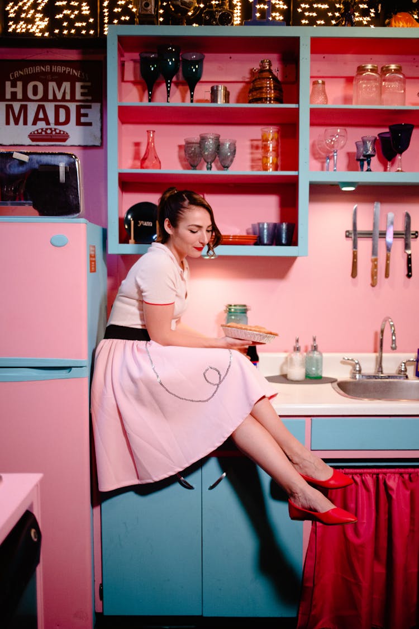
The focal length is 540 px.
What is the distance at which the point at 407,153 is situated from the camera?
2654 mm

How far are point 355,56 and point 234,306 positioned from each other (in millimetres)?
1318

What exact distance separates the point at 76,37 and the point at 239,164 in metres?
0.97

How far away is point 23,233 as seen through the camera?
76.9 inches

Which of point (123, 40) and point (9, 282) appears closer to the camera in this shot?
point (9, 282)

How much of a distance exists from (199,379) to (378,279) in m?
1.23

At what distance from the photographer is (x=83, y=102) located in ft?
8.59

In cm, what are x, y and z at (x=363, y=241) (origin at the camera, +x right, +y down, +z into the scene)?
(77, -36, 270)

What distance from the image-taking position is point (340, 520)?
1.82 m

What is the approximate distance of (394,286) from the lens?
8.91 ft

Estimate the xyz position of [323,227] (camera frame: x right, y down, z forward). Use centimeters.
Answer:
(56, -43, 268)

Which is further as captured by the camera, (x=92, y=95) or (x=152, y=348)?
(x=92, y=95)

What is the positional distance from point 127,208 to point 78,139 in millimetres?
403

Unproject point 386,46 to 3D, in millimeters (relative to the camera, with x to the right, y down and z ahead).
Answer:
(800, -1210, 2457)

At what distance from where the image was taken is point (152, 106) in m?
2.34

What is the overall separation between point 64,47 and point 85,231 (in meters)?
1.17

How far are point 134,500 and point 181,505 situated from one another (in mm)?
181

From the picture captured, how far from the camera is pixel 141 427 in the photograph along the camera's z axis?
197cm

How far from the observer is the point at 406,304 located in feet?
8.93

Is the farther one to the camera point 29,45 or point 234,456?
point 29,45

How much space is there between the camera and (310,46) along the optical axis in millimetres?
2396
